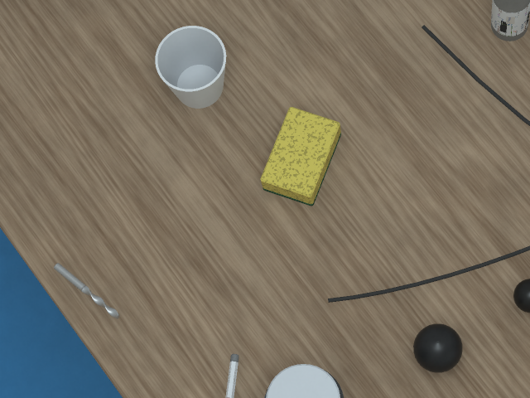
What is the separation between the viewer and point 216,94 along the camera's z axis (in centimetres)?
228.5

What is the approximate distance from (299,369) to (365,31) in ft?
1.579

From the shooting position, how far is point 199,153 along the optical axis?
2292 mm

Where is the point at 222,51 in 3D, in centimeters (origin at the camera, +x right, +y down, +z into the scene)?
(-5.1, -17.7, 224.9)

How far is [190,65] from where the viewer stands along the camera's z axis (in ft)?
7.626

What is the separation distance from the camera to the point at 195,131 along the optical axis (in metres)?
2.302

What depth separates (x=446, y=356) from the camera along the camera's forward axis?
2.129 m

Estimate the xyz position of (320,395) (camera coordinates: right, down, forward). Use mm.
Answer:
(61, 216, 2055)

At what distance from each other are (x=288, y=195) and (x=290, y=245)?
61 millimetres

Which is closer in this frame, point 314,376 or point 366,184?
point 314,376

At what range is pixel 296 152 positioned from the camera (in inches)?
88.28

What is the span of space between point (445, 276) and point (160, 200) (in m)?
0.360

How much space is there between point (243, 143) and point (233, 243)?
129 mm

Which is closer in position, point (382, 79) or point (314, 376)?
point (314, 376)

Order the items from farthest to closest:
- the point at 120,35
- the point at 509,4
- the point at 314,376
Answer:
the point at 120,35 > the point at 509,4 > the point at 314,376

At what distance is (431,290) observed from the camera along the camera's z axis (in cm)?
220.8

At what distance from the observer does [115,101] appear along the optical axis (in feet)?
7.627
